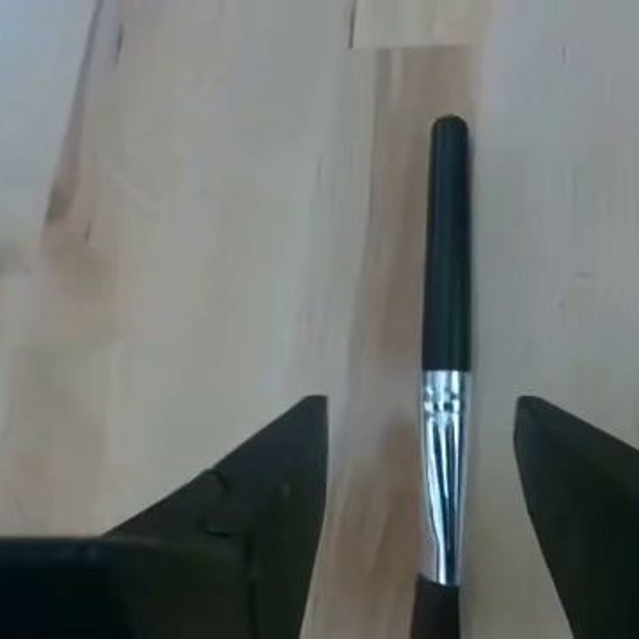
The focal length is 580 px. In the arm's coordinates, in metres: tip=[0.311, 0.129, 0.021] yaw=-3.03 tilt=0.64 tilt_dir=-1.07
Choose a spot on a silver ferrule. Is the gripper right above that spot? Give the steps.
Silver ferrule: at (446, 382)
Spot straight below the gripper: (450, 433)
Gap right in the picture ≈ -0.001 m
Gap up in the picture ≈ 0.012 m
Picture right, in the arm's axes = (cos(yaw), sin(yaw)) = (cos(-3.03), sin(-3.03)) = (-0.994, -0.111)
Picture up, in the arm's axes = (-sin(yaw), cos(yaw)) = (0.111, -0.994)
Move = gap right · picture right + gap up · picture up = -0.001 · (-0.994, -0.111) + 0.012 · (0.111, -0.994) = (0.002, -0.012) m
Goal = tip + move = (0.311, 0.129) + (0.002, -0.012) = (0.313, 0.117) m
Distance to move = √(0.002² + (-0.012)²) = 0.012 m
Lined up (within 0.02 m)? 0.012 < 0.02, so yes
